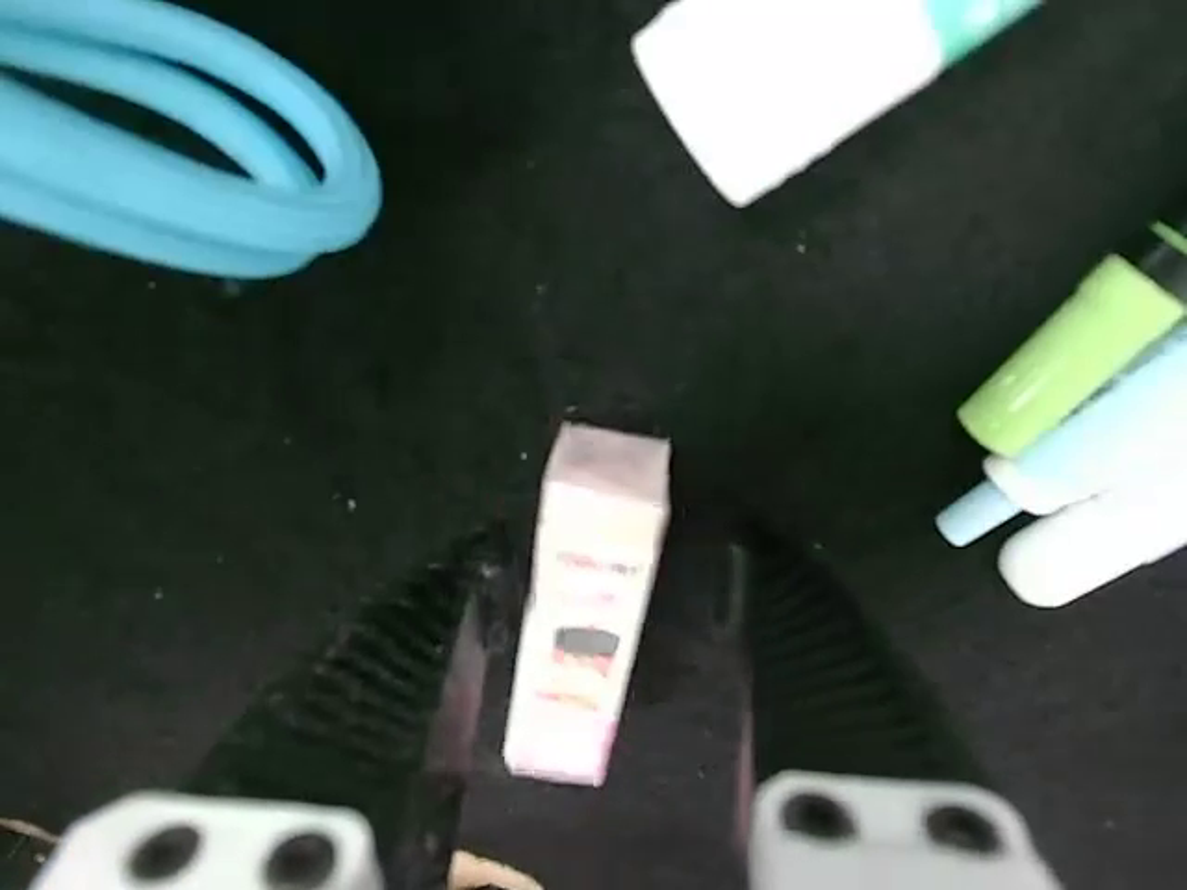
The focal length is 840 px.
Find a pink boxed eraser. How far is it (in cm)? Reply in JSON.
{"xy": [590, 633], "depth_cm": 12.1}
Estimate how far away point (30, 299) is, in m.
0.117
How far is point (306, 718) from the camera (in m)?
0.092
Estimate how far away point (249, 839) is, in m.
0.076
